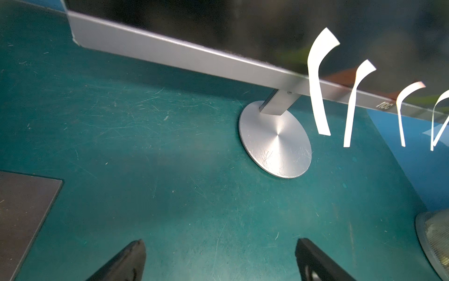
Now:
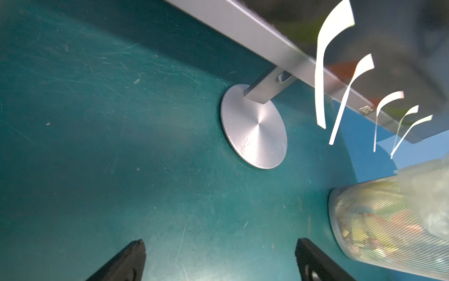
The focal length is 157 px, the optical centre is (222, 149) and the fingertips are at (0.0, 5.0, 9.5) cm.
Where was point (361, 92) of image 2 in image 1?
[372, 91]
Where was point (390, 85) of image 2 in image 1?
[403, 79]
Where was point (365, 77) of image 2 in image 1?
[371, 78]
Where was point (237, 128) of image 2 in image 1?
[257, 143]
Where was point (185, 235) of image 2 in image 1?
[218, 249]
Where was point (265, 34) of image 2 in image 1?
[261, 70]
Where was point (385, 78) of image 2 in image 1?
[394, 74]
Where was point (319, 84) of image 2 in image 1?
[316, 96]
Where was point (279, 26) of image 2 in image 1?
[272, 61]
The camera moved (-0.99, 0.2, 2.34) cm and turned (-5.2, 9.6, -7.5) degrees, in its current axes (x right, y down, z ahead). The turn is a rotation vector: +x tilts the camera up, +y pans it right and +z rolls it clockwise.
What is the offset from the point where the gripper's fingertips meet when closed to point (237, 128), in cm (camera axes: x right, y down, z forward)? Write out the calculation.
In image 1: (257, 143)
Lens distortion: small
Corrected for the turn = (257, 143) rotated by (5.2, -9.6, 7.5) degrees = (232, 132)
Parallax in x = 232 - 237 = -5 px, too small to triangulate
Estimated depth ~ 31.4 cm
Right of the camera ~ 3.2 cm
Down from the camera ~ -3.8 cm
From the fingertips = (right, down, depth) - fingertips = (3.2, -3.8, 31.4) - (0.0, 5.0, 9.5) = (3.2, -8.8, 21.9) cm
Between the fingers? no
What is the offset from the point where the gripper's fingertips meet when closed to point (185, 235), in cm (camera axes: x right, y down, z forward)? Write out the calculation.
In image 1: (218, 249)
Lens distortion: small
Corrected for the turn = (218, 249) rotated by (5.2, -9.6, 7.5) degrees = (180, 229)
Parallax in y = 229 - 235 = -6 px, too small to triangulate
Estimated depth ~ 22.0 cm
Right of the camera ~ -5.2 cm
Down from the camera ~ 11.3 cm
From the fingertips = (right, down, depth) - fingertips = (-5.2, 11.3, 22.0) - (0.0, 5.0, 9.5) = (-5.2, 6.3, 12.5) cm
Between the fingers? no
